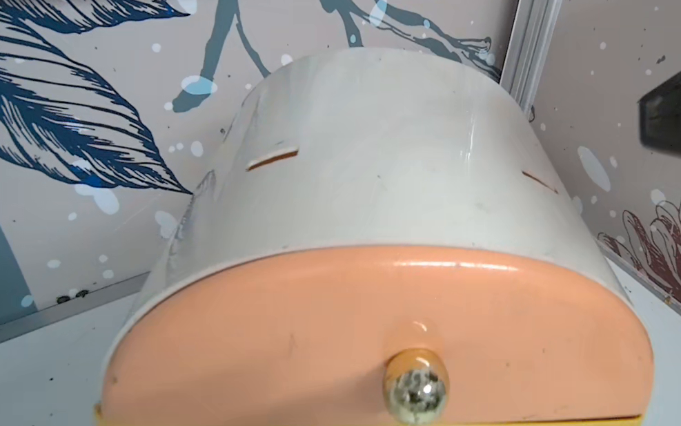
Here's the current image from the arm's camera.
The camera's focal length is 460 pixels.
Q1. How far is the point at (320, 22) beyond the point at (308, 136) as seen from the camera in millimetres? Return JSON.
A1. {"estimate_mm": 285}

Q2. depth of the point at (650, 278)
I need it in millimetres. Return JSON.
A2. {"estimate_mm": 537}

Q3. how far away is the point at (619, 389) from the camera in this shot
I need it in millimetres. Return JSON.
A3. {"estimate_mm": 170}

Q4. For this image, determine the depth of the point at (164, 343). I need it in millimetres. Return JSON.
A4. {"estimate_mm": 165}

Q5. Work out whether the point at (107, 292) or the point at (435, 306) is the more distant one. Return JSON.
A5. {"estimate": "point at (107, 292)"}

